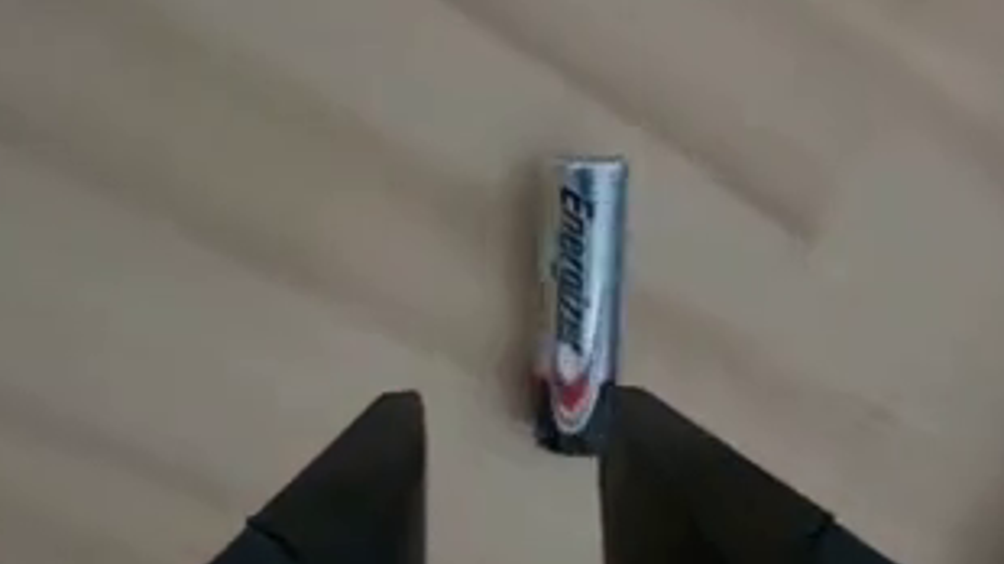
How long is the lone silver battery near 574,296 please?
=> close to 2.1 inches
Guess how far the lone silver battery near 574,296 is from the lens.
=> Estimated at 7.1 inches.
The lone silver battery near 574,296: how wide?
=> It measures about 0.5 inches.
